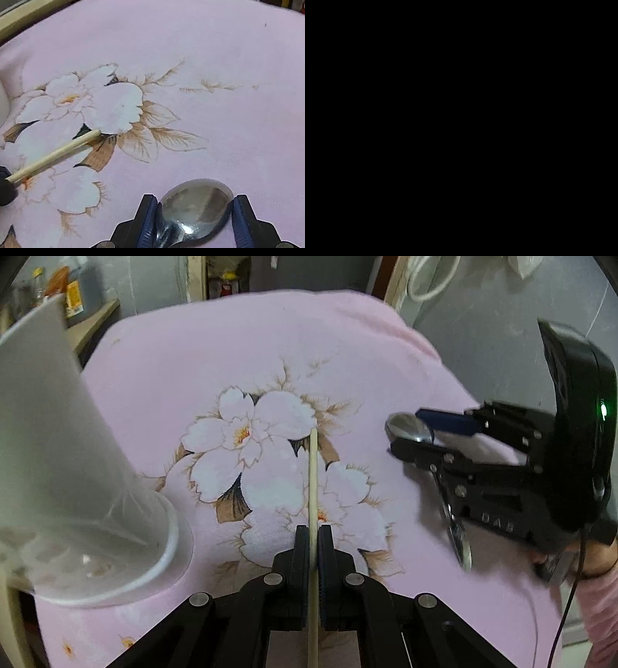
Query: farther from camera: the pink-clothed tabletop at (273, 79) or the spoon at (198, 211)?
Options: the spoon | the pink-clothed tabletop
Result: the pink-clothed tabletop
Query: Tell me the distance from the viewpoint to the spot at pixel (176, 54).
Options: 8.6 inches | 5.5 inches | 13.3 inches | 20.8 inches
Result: 8.6 inches
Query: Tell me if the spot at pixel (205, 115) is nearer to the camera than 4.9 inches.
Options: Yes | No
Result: No
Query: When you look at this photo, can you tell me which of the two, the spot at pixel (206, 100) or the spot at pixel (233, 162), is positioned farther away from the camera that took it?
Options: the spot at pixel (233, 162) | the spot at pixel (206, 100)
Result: the spot at pixel (206, 100)
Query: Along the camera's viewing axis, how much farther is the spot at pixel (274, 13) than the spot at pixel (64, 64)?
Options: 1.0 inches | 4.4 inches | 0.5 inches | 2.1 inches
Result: 2.1 inches
